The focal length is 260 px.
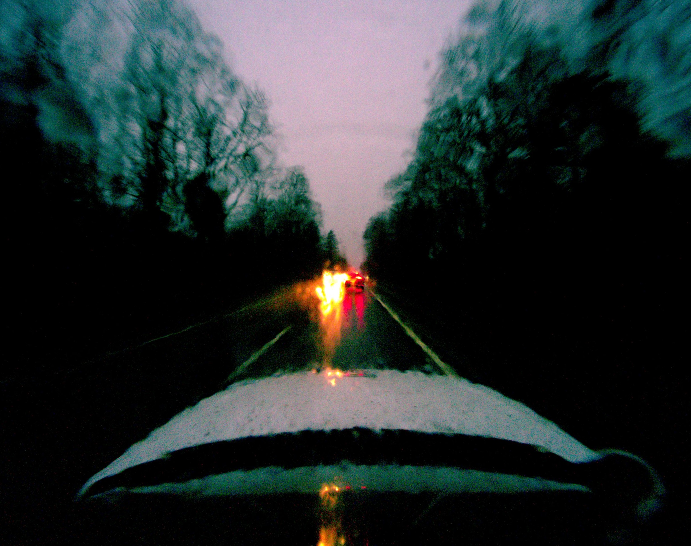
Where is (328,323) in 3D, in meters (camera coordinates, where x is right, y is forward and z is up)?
(-0.67, 7.78, -1.55)

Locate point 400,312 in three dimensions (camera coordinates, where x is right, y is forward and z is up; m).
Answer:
(1.94, 10.03, -1.57)

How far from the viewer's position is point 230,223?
26.6m

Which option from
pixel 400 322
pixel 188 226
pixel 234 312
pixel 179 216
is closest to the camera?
pixel 400 322

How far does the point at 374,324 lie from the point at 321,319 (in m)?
1.80

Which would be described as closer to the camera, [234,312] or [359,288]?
[234,312]

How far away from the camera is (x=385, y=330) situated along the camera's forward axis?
6943 millimetres

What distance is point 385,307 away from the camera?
11753mm

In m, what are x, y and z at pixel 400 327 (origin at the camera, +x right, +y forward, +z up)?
(1.44, 7.43, -1.58)

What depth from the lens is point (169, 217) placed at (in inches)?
632

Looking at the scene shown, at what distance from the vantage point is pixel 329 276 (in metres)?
43.7

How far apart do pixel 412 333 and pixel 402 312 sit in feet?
11.5

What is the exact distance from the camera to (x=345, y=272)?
69.4 ft

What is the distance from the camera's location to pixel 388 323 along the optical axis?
7.61 m

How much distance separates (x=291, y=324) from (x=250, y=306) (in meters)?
6.57

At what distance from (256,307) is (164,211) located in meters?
9.01

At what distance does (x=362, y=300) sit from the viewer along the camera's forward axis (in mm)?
21045

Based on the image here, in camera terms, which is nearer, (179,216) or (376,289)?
(179,216)

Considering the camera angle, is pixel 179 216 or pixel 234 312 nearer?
pixel 234 312

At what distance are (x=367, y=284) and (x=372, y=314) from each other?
38.0ft

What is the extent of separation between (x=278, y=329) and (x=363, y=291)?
14338mm

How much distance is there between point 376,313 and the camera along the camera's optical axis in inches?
379

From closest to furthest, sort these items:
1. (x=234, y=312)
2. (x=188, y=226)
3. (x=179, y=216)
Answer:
1. (x=234, y=312)
2. (x=179, y=216)
3. (x=188, y=226)
